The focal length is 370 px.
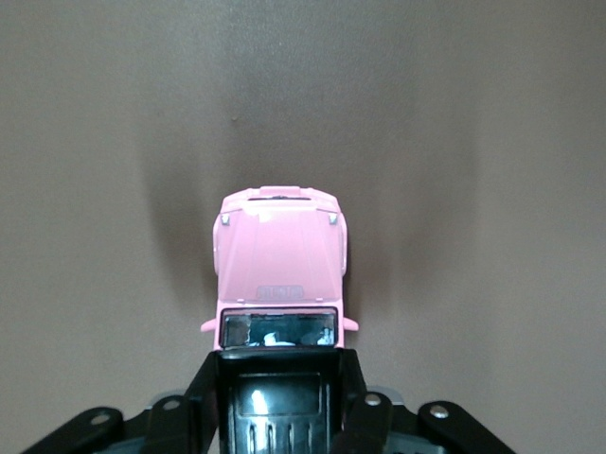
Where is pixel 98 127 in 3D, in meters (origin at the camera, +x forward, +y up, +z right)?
(0.152, 0.043, -0.086)

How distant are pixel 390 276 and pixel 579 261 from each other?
85 millimetres

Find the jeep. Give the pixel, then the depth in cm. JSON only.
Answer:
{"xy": [276, 266], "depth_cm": 12.4}

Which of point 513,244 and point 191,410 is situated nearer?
point 191,410

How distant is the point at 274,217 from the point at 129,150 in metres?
0.077

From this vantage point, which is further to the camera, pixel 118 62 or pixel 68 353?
pixel 68 353

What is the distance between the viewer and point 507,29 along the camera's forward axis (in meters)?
0.147

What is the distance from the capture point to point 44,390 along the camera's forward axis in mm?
172

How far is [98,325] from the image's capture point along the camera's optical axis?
0.167m

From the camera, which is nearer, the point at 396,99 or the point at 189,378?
the point at 396,99

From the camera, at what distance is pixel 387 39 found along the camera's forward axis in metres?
0.147

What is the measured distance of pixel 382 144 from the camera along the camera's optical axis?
0.154 meters

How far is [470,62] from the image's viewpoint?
0.488 ft

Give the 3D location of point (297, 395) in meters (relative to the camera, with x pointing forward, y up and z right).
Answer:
(0.117, -0.053, -0.003)

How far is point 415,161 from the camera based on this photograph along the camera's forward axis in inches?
6.12

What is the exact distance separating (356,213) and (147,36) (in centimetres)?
11.2

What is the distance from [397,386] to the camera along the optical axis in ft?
0.567

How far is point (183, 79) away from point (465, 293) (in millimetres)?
153
